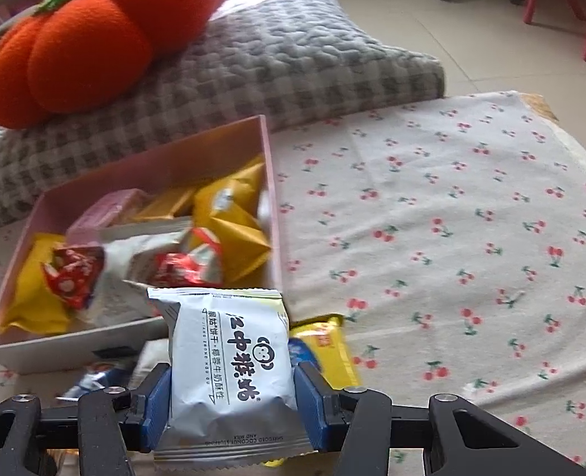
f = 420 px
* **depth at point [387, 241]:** 295 mm
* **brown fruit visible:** nope
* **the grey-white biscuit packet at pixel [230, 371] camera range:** 126 mm
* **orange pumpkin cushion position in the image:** [105, 35]
